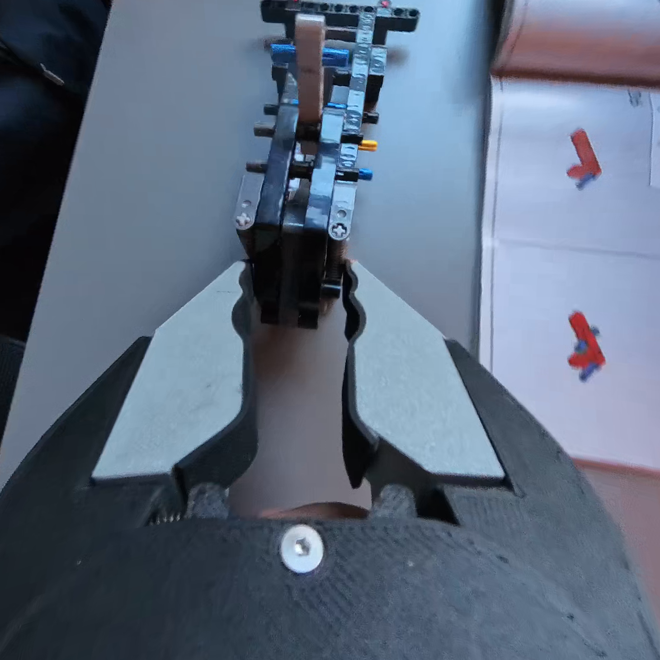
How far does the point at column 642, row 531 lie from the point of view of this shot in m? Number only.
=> 0.171
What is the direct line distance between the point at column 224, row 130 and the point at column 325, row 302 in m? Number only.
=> 0.117
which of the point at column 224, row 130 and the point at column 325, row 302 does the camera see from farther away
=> point at column 224, row 130
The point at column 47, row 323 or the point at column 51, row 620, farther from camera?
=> point at column 47, row 323
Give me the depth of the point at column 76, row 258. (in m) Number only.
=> 0.177
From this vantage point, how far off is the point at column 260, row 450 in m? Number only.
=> 0.169
